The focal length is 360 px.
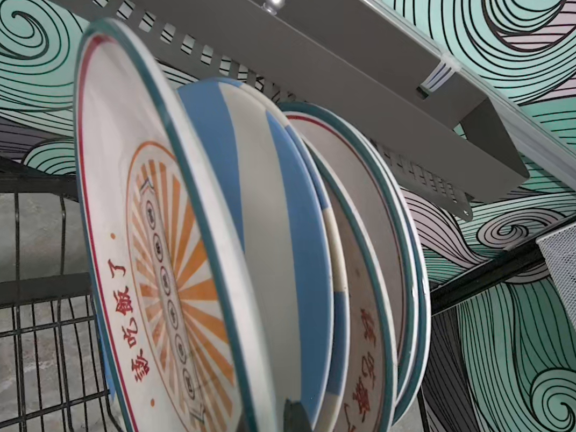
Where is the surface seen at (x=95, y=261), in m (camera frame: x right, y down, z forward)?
(-0.104, 0.023, 0.190)

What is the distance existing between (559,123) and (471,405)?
0.44 metres

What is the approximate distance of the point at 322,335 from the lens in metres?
0.12

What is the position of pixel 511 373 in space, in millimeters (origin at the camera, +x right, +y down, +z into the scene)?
(359, 237, 608)

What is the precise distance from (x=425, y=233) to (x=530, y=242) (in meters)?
0.17

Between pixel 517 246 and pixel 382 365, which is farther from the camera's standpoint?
pixel 517 246

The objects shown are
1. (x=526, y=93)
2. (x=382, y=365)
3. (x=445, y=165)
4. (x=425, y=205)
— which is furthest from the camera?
(x=425, y=205)

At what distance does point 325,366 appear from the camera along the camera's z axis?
12.1 cm

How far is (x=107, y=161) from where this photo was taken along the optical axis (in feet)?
0.55

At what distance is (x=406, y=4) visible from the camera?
1.159 ft

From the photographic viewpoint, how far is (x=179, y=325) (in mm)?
144

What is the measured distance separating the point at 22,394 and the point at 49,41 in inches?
13.40

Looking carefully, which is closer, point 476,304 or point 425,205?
point 425,205

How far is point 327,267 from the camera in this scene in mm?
124

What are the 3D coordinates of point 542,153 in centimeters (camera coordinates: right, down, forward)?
(29.9, -6.9, 44.7)

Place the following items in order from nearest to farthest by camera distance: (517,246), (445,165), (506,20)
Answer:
(445,165), (506,20), (517,246)

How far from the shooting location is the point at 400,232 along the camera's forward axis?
16.5 cm

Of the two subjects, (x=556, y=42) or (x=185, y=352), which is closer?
(x=185, y=352)

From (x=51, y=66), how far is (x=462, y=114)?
0.46 m

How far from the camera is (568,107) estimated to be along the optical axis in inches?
17.35

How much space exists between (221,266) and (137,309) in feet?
0.42

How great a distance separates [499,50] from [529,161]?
167mm

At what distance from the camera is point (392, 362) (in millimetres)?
146
